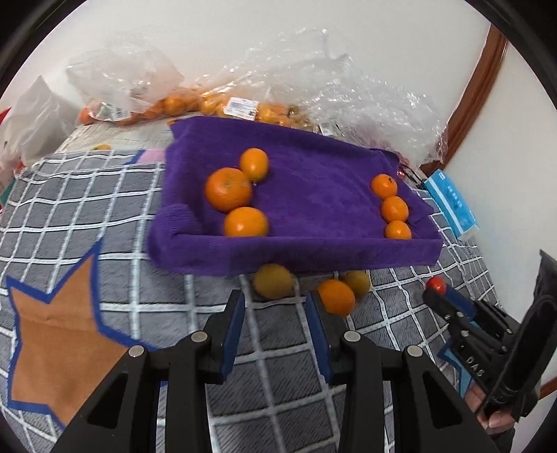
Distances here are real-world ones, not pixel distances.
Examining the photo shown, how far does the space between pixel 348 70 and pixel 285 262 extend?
1.474ft

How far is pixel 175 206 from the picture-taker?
0.129 meters

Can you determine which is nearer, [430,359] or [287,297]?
[430,359]

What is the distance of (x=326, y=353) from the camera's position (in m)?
0.071

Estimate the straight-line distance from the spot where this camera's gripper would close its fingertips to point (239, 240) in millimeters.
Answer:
43

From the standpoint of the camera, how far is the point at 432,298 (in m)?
0.160

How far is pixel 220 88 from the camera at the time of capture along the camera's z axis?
0.998 feet

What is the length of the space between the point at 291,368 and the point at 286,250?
84 mm

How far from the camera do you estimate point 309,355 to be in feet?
0.447

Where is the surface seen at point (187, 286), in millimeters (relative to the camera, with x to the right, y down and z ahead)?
(-64, 32, 144)

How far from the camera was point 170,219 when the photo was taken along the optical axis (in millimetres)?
123

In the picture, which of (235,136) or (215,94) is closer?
(235,136)

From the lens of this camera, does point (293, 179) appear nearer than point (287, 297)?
No

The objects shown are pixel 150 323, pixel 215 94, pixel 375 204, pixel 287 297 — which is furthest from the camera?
pixel 215 94

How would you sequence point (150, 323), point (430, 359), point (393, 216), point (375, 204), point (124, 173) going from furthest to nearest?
point (375, 204)
point (393, 216)
point (124, 173)
point (150, 323)
point (430, 359)

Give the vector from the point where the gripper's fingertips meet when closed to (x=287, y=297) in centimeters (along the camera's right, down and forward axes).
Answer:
(1.0, 0.8, 3.1)

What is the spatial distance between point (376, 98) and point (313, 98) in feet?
0.393

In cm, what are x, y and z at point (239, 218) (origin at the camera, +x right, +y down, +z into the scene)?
(-2.6, -1.8, 15.6)

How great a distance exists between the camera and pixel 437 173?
36.2 centimetres

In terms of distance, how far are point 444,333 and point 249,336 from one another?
9.08 inches

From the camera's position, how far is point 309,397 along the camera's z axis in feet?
0.377

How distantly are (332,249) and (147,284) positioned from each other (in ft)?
0.466

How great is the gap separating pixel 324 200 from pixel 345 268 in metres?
0.094

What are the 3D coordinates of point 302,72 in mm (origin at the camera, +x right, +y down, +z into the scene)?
(53, -323, 311)

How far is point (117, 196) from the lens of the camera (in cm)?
16.8

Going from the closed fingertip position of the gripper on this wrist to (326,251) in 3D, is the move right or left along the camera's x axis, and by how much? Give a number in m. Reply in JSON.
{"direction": "right", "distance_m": 0.040}

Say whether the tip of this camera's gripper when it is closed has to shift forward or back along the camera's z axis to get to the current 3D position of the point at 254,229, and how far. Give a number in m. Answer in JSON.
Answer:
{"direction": "forward", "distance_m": 0.025}
